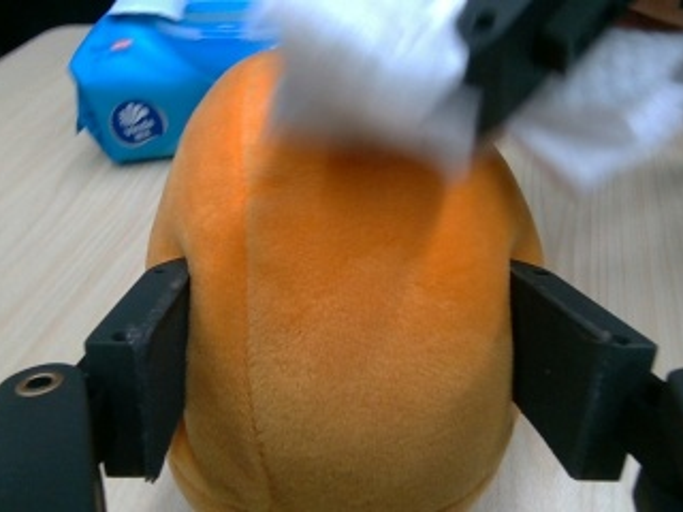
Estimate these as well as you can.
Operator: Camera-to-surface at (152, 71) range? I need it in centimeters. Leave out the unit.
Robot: 26.0
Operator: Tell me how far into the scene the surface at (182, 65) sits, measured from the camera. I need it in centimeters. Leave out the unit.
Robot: 26.1
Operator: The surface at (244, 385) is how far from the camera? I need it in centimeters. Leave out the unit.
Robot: 7.6
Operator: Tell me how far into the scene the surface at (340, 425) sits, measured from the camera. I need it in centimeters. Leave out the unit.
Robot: 7.5
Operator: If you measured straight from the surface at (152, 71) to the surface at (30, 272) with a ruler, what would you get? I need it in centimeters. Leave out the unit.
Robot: 13.3
